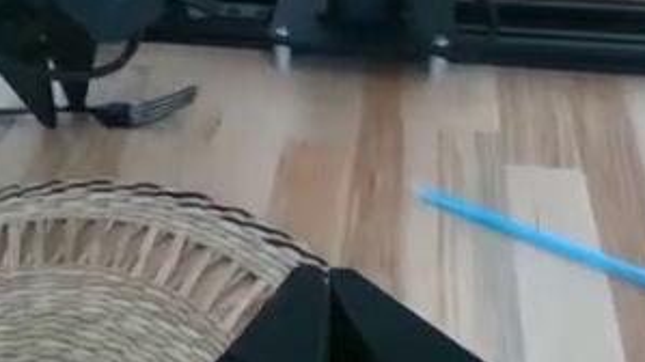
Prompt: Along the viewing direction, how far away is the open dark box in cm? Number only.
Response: no open dark box in view

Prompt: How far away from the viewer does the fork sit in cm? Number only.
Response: 43.6

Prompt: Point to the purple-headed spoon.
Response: not in the image

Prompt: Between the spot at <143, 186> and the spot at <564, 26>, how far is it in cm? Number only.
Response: 32.4

